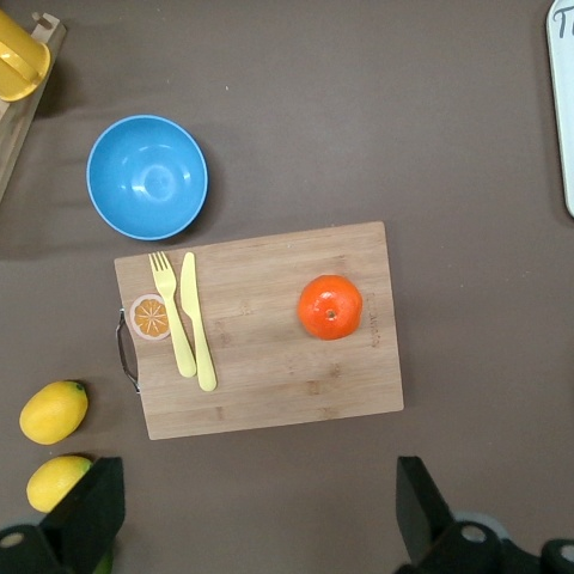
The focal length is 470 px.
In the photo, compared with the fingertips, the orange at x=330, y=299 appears higher.
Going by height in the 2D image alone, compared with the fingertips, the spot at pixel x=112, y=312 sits higher.
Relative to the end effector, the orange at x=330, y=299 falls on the right.
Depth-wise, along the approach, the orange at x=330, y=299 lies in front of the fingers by 0.344 m.
